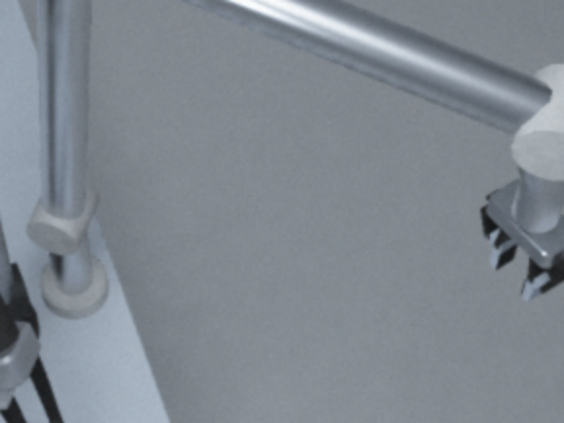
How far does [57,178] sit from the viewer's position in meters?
1.509

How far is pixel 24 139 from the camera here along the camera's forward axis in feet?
6.311

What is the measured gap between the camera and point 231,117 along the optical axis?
9.719 ft

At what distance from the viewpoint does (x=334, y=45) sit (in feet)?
3.891

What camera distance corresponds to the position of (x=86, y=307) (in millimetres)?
1745

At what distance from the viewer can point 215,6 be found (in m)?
1.185

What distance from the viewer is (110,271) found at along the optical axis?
5.943 ft
